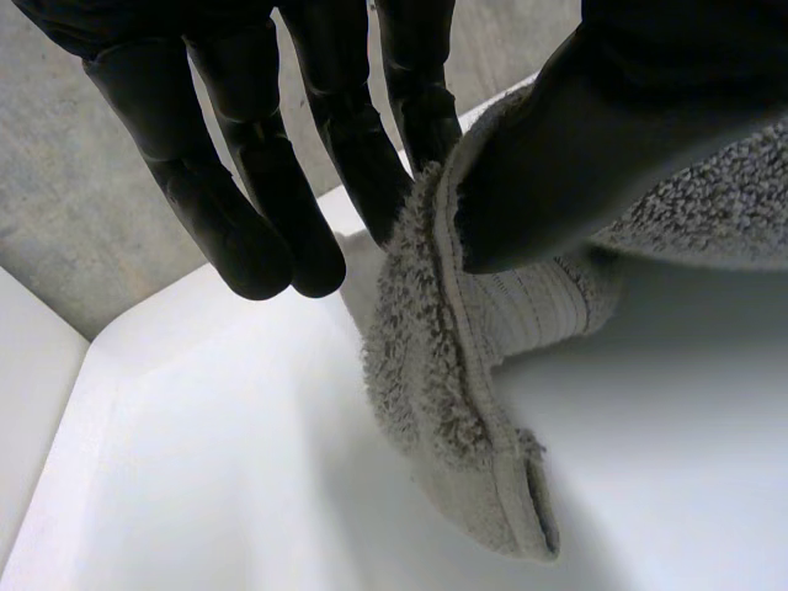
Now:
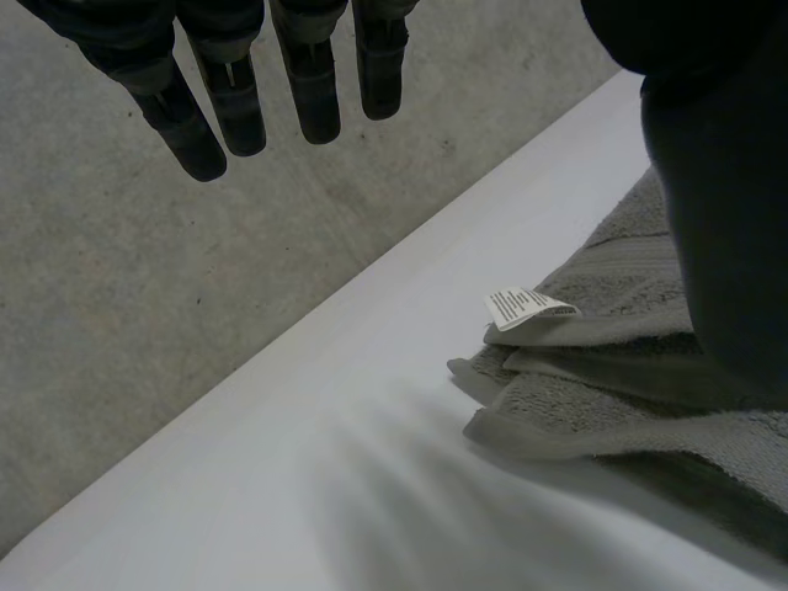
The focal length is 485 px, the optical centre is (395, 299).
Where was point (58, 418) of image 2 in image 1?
[148, 208]
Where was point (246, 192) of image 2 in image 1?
out of view
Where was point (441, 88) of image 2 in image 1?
out of view
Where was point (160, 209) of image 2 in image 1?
out of view
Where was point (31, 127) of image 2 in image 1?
out of view
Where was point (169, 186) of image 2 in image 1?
out of view
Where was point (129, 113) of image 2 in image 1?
out of view
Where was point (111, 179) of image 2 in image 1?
out of view
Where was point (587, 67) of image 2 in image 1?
out of view
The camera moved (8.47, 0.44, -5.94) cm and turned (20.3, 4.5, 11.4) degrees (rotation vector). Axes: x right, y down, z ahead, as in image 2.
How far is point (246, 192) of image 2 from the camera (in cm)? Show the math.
In image 1: out of view, so can't triangulate
Depth by eye ≈ 62.2 cm
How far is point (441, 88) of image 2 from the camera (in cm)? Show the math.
In image 1: out of view, so can't triangulate
Depth by eye ≈ 72.4 cm
